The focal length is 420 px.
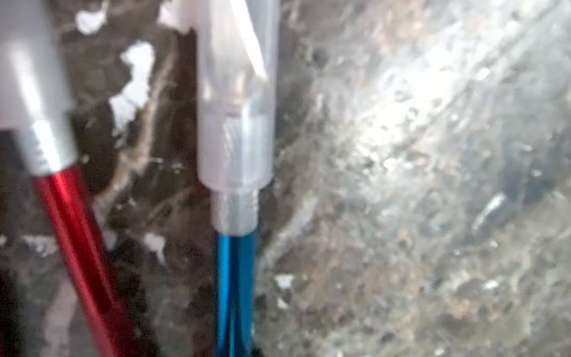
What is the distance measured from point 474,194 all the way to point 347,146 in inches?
1.03

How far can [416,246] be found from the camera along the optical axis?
89mm

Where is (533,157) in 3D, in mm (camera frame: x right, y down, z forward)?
(44, -4, 83)

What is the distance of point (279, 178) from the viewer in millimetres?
79

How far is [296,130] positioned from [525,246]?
0.052 meters

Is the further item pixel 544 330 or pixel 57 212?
pixel 544 330

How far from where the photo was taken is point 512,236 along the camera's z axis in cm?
9.1

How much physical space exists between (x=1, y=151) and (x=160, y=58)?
34 millimetres

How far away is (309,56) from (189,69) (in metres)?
0.020

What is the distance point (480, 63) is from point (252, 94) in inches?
1.52

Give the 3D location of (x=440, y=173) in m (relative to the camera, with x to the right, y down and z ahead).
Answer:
(0.028, -0.001, 0.083)

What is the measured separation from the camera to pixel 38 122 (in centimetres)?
6.5

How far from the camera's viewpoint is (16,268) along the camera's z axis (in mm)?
81

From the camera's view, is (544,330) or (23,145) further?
(544,330)

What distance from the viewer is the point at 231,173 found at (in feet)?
0.241

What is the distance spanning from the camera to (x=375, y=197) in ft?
0.273

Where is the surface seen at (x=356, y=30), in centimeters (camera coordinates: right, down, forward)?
(1.1, -2.3, 6.9)

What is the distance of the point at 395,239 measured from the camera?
0.288 ft

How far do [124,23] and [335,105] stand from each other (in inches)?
1.47

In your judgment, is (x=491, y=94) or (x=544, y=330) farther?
(x=544, y=330)

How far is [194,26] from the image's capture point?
66 millimetres
